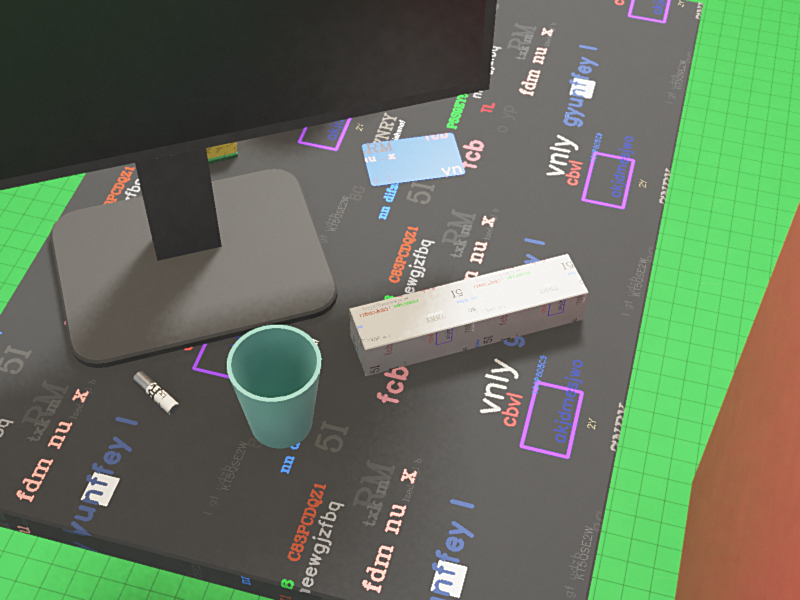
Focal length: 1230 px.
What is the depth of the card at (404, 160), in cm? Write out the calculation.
True size: about 8.5 cm
Opposite edges: (367, 165), (458, 153)
Size in the image = sqrt((458 - 367)^2 + (165 - 153)^2) = 92 px
Distance from the camera = focal length * true size / size in the image = 1230 * 8.5 / 92 = 113.6 cm
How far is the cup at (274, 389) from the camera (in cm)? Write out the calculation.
True size: about 9.4 cm
Opposite edges: (274, 325), (274, 447)
Size in the image = 447 - 325 = 122 px
Distance from the camera = focal length * true size / size in the image = 1230 * 9.4 / 122 = 94.8 cm
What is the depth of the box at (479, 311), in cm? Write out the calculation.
True size: about 19.0 cm
Opposite edges: (353, 343), (584, 285)
Size in the image = sqrt((584 - 353)^2 + (343 - 285)^2) = 238 px
Distance from the camera = focal length * true size / size in the image = 1230 * 19.0 / 238 = 98.2 cm
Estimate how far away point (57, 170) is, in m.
0.913
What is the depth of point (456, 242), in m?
1.063
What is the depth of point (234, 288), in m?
1.017
